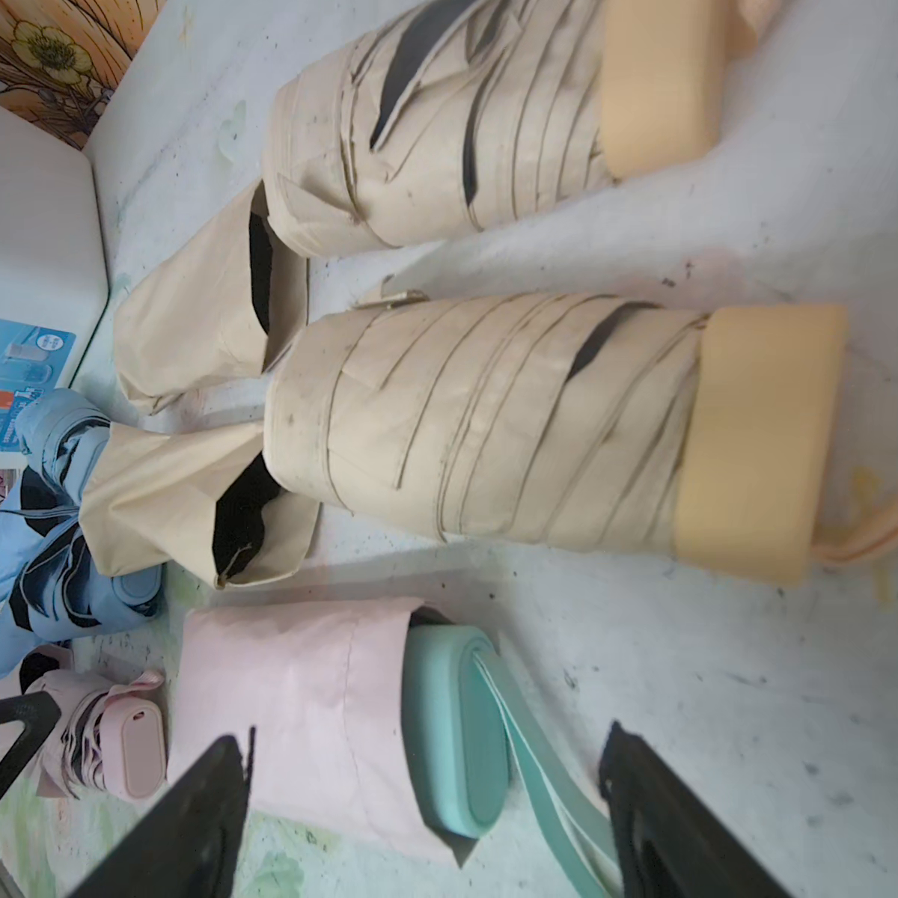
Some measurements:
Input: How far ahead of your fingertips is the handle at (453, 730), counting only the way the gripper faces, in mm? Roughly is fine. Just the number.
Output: 35
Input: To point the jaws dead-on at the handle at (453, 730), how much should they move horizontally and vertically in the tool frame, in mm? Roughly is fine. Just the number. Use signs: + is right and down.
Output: 6, 38
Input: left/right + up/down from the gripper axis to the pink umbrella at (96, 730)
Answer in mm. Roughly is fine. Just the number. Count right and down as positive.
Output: -201, 178
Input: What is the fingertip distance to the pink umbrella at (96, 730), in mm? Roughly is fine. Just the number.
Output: 303
